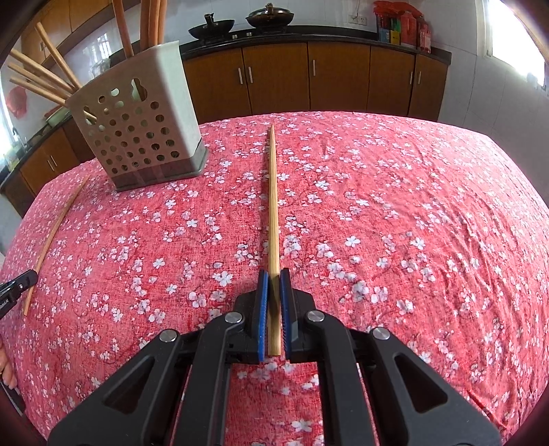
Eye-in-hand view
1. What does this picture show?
It shows your dark gripper fingers around the end of a thin wooden stick on a floral-covered table in a kitchen.
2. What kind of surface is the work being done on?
It is a table covered with a red-pink cloth patterned with small white flowers.
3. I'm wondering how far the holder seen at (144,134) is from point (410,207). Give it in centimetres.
26
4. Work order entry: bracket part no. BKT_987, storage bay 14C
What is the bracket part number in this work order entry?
The bracket part number is BKT_987.
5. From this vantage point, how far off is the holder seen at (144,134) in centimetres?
17
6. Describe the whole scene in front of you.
A thin wooden stick lies on a red-pink floral surface, with its near end between two dark gripper fingers. A perforated container holding more sticks stands at the upper left, and another stick lies at the left near a second dark gripper. Brown cabinets with a dark countertop and a couple of pans are in the background.
